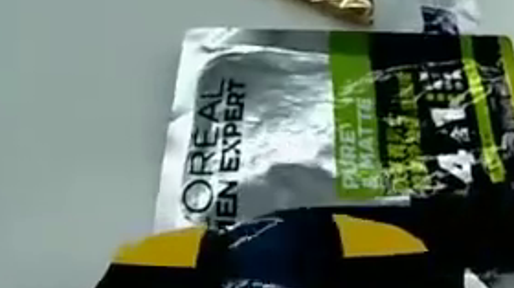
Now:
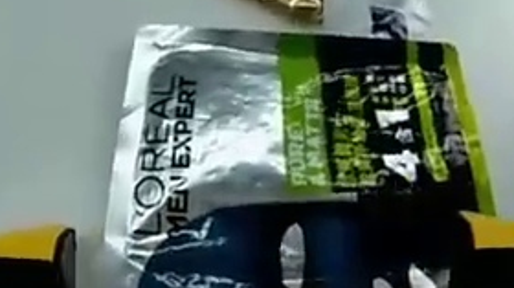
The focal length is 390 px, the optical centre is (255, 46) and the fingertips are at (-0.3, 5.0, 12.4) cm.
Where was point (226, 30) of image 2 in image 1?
[275, 30]
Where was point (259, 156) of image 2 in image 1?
[310, 159]
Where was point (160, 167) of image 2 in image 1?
[209, 171]
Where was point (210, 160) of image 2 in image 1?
[259, 163]
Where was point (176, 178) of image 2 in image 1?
[225, 181]
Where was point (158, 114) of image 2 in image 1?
[207, 117]
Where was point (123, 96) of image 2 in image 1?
[172, 100]
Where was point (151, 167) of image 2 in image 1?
[200, 171]
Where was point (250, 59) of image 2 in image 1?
[300, 59]
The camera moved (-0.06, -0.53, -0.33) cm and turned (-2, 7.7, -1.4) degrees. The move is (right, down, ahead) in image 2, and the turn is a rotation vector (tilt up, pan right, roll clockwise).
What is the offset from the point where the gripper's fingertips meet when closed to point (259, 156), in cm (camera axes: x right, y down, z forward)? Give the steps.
Same point in image 1: (310, 159)
Lens distortion: small
Corrected for the turn = (310, 159) rotated by (2, -7.7, 1.4) degrees = (254, 144)
Parallax in y = 144 - 156 = -12 px
Pixels from centre = 144 - 46 = 98 px
Depth = (focal length × move down - pixels from centre × move ahead) / parallax = (390 × (-0.53) - 98 × (-0.33)) / (-12) = (-206.7 - (-32.34)) / (-12) = -174.36 / (-12) = 14.5 cm
Right of the camera = (x - centre x) × depth / focal length = (259 - 255) × 14.5 / 390 = 0.1 cm
Down from the camera = (y - centre y) × depth / focal length = (156 - 46) × 14.5 / 390 = 4.1 cm
Offset = (right, down, depth) - fingertips = (0.1, 4.1, 14.5) - (-0.3, 5.0, 12.4) = (0.4, -0.9, 2.1) cm
Is that point where the fingertips would close? no
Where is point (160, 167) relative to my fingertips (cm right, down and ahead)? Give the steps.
Same point in image 1: (209, 171)
Lens distortion: too large to triangulate
Estimated depth ≈ 13.9 cm
Right of the camera ≈ -3.6 cm
Down from the camera ≈ 4.6 cm
Offset = (right, down, depth) - fingertips = (-3.6, 4.6, 13.9) - (-0.3, 5.0, 12.4) = (-3.3, -0.4, 1.5) cm
Is that point where the fingertips would close? maybe
